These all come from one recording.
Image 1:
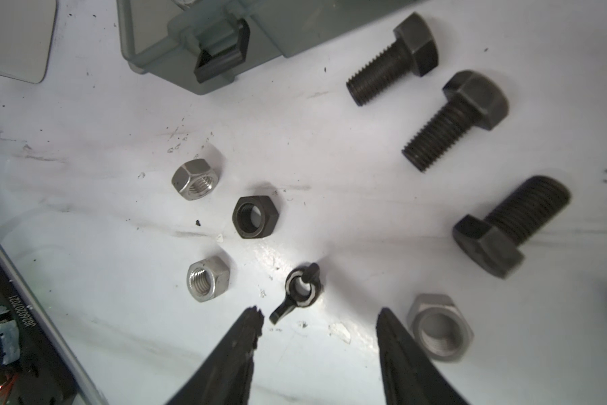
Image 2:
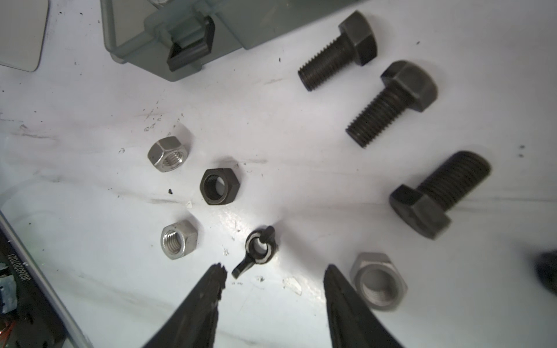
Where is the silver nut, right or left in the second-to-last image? right
